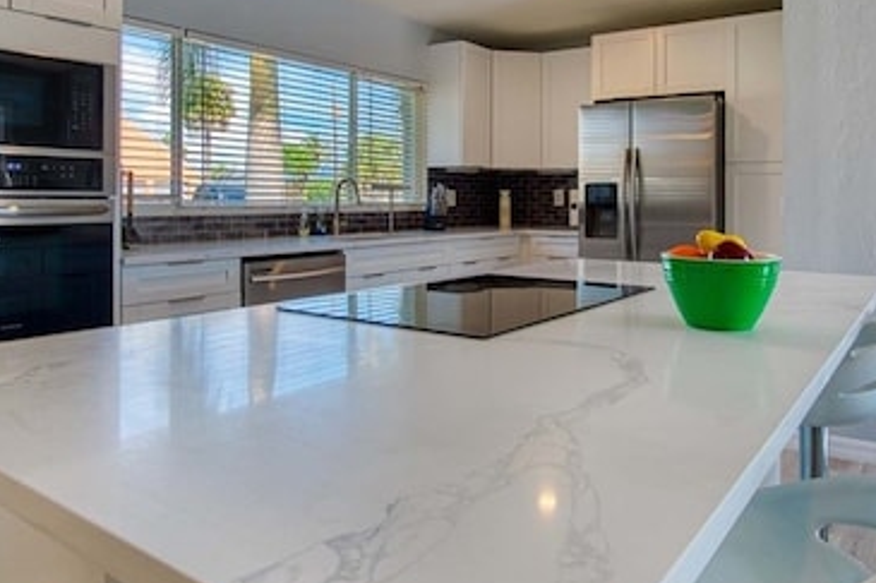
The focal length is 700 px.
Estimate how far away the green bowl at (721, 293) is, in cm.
123.2
